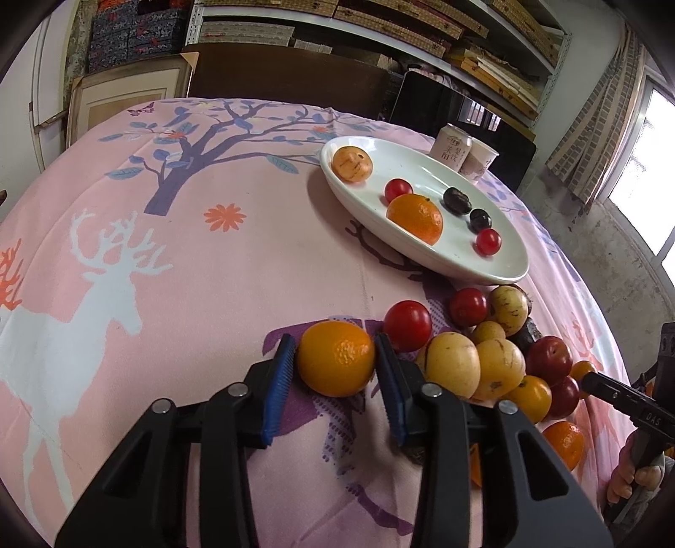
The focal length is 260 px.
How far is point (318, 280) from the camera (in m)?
0.170
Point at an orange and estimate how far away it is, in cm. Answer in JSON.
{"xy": [336, 358], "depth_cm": 10.7}
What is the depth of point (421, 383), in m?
0.083
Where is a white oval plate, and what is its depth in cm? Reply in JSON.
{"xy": [422, 177], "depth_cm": 33.7}
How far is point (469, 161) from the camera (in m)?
0.414
